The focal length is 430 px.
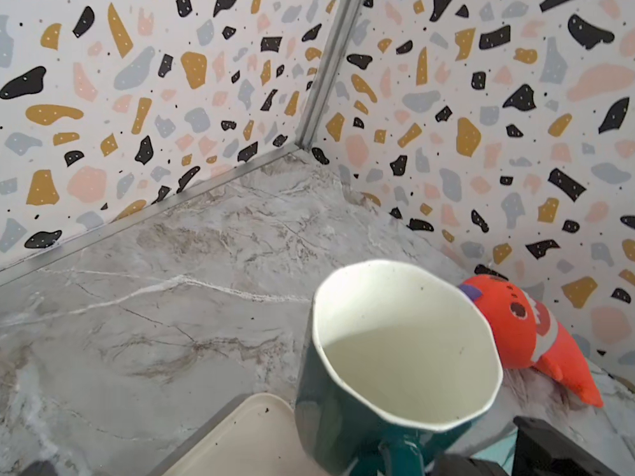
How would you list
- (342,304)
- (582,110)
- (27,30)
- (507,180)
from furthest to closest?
1. (507,180)
2. (582,110)
3. (27,30)
4. (342,304)

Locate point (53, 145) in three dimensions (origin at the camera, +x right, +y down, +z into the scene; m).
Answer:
(-0.308, -0.101, 0.457)

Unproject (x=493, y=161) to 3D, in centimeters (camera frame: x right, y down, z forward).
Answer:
(28.7, -11.9, 78.2)

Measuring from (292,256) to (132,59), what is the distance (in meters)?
0.34

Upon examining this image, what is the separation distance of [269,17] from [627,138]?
536mm

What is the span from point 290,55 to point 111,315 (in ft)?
1.66

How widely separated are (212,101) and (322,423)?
0.54 meters

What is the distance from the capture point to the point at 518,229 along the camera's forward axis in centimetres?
80.0

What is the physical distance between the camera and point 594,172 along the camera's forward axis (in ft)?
2.35

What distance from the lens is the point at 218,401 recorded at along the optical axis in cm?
45.9

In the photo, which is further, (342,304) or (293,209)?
(293,209)

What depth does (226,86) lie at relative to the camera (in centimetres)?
65.2

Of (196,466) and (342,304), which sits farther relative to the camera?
(196,466)

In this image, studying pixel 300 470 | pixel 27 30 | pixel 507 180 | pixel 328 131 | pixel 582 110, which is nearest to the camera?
pixel 27 30

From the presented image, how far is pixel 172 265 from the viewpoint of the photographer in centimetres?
56.3

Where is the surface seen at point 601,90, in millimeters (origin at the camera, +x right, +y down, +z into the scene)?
(391, -195, 682)

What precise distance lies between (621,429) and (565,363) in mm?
118

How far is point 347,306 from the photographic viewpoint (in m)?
0.24

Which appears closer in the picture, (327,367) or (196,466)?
(327,367)

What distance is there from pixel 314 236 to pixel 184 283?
0.24 meters

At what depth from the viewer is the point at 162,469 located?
0.39m

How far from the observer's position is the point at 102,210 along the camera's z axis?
0.58 meters

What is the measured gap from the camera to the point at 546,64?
701 millimetres
